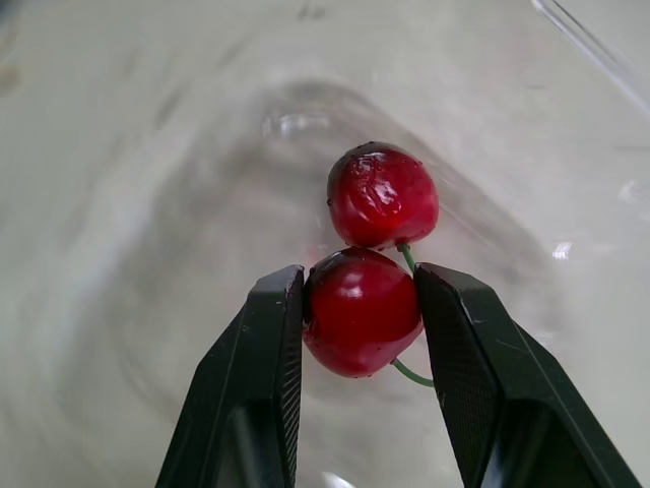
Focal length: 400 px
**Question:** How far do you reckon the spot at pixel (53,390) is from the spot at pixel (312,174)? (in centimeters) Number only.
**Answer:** 9.8

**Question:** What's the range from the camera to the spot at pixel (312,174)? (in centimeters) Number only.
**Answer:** 12.7

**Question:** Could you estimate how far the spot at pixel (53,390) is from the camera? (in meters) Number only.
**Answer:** 0.110

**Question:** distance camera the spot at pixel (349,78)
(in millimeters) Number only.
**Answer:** 126

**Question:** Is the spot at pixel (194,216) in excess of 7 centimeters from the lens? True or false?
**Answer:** true

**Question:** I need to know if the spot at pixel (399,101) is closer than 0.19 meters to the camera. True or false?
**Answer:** true

